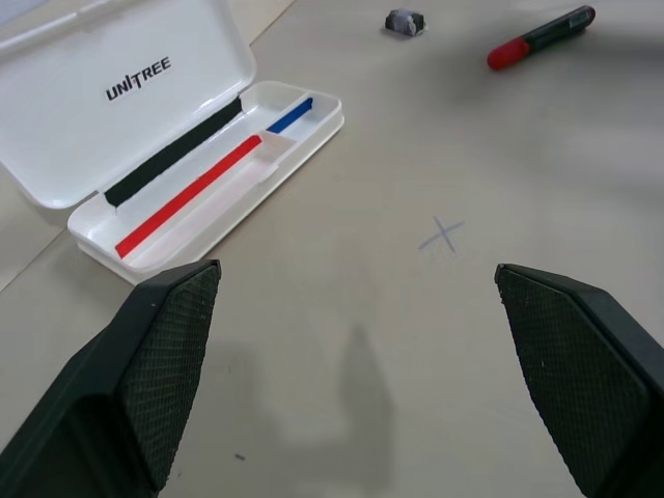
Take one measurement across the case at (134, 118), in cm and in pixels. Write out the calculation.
Physical size ≈ 22.1 cm
Endpoints: (43, 205), (234, 25)
Size in the image = √((234 - 43)² + (205 - 25)²) = 262 px
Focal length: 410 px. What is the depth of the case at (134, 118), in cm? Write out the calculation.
Depth = focal length × physical size / size in the image = 410 × 22.1 / 262 = 34.6 cm
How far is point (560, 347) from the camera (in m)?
0.076
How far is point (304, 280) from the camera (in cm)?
23.6
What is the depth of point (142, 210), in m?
0.299
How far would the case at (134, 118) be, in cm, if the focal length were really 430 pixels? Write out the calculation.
Depth = focal length × physical size / size in the image = 430 × 22.1 / 262 = 36.3 cm
